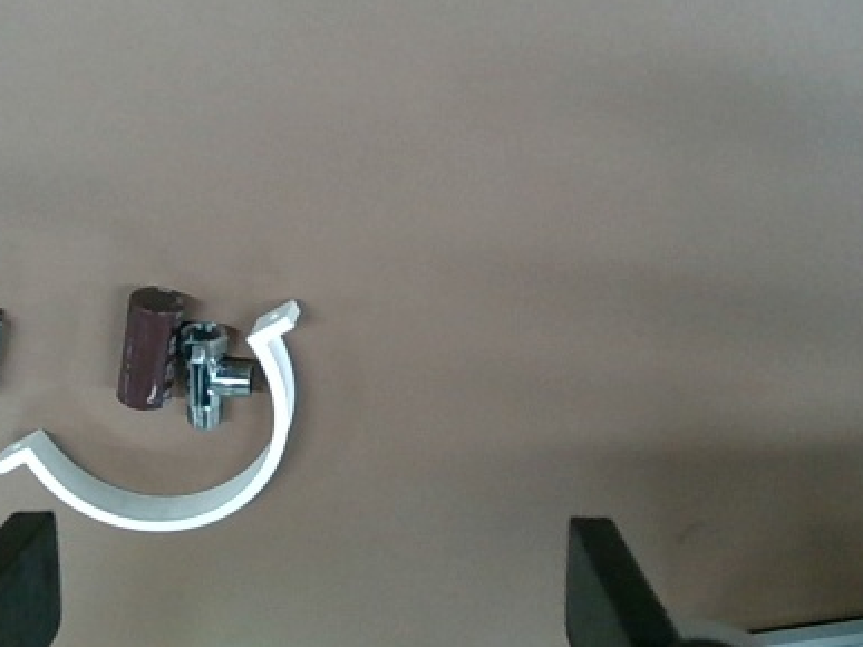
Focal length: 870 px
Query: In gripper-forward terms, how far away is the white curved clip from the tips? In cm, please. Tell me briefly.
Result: 32.9cm in the pointing direction.
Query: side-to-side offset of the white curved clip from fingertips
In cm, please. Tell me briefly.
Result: 13.2cm to the left or so.
